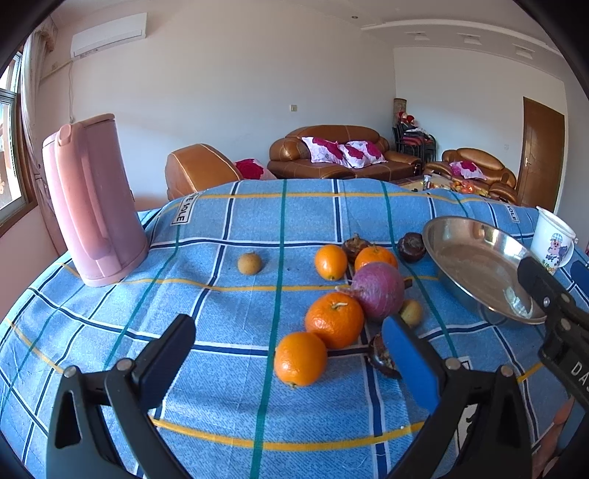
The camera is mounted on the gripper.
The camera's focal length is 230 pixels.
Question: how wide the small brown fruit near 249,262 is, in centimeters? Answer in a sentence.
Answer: The true width of the small brown fruit near 249,262 is 2.9 centimeters.

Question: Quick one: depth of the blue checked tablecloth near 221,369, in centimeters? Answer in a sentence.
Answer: In this image, the depth of the blue checked tablecloth near 221,369 is roughly 15.7 centimeters.

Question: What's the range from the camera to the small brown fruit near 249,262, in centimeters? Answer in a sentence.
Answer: Along the camera's viewing axis, the small brown fruit near 249,262 is 25.3 centimeters out.

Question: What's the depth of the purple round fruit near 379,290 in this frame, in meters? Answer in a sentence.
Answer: In camera coordinates, the purple round fruit near 379,290 has a depth of 0.169 meters.

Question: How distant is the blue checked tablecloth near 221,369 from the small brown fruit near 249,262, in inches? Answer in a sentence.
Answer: A string stretched from the small brown fruit near 249,262 to the blue checked tablecloth near 221,369 would measure 4.9 inches.

